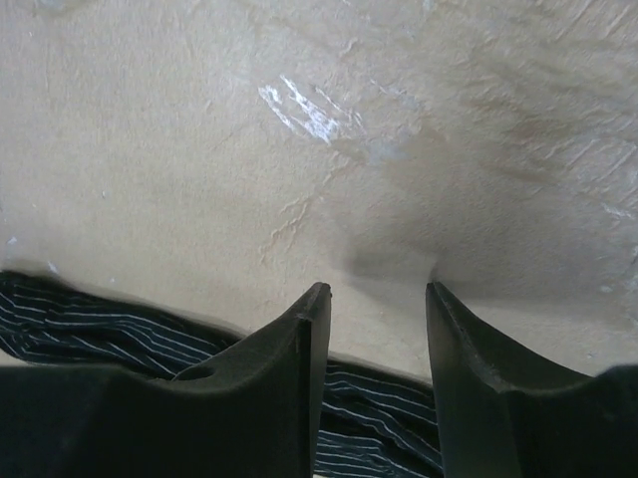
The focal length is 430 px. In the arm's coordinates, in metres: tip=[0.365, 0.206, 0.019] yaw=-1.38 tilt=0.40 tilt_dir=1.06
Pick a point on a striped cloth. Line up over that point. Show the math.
Striped cloth: pixel (53, 326)
Going straight down, the gripper lands at: (383, 278)
Gap right in the image ≈ -0.174 m
Gap up in the image ≈ -0.064 m
Image right, in the arm's axes = (cos(yaw), sin(yaw)) = (cos(-1.38), sin(-1.38)) = (0.190, -0.982)
Image up, in the arm's axes = (-sin(yaw), cos(yaw)) = (0.982, 0.190)
Move = gap right × image right + gap up × image up = -0.174 × (0.190, -0.982) + (-0.064) × (0.982, 0.190) = (-0.096, 0.159) m
New position = tip + move = (0.365, 0.206) + (-0.096, 0.159) = (0.269, 0.365) m
Length of the move = √((-0.096)² + 0.159²) = 0.186 m
Lined up to begin with (within 0.02 m)? 0.186 ≥ 0.02, so no
